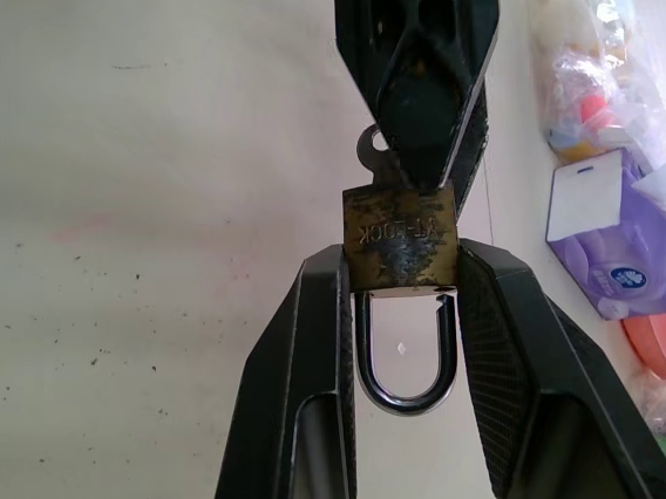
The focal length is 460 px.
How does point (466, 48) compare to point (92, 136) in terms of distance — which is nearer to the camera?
point (466, 48)

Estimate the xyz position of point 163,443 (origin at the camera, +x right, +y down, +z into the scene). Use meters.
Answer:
(-0.053, 0.060, 0.144)

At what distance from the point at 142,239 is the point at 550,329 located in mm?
131

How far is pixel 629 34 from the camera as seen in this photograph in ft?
1.519

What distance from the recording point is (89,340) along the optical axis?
13.7 cm

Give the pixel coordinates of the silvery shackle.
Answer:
(405, 367)

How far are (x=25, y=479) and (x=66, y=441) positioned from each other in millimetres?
12

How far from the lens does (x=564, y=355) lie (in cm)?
6.2

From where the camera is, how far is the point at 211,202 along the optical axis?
0.175 m

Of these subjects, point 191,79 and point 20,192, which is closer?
point 20,192

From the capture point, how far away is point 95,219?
14.6cm

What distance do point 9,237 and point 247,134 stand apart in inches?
3.77

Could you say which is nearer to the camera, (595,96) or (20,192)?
(20,192)

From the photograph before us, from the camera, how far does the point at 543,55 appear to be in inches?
18.24

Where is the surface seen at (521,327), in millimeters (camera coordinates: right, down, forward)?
(27, 11, 65)

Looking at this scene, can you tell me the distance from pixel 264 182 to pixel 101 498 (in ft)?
0.402

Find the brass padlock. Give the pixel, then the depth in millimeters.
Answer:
(399, 239), 93 millimeters

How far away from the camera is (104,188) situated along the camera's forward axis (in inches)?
5.90

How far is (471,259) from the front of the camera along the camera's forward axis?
0.085 meters
